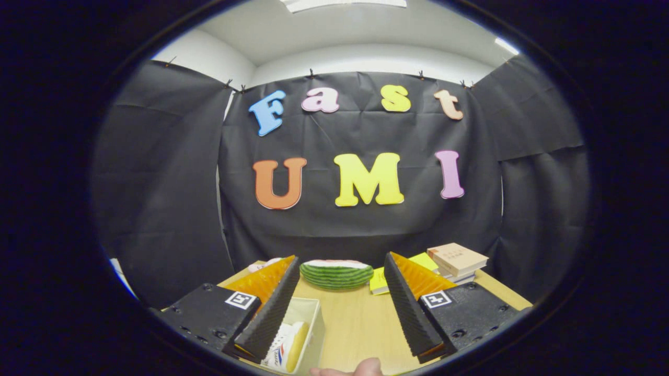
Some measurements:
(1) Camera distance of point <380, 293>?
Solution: 50.7 cm
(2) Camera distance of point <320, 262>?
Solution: 58.0 cm
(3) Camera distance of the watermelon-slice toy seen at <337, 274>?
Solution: 53.5 cm
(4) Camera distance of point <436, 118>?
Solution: 78.7 cm
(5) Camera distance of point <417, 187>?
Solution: 79.2 cm
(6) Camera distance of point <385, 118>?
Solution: 82.9 cm
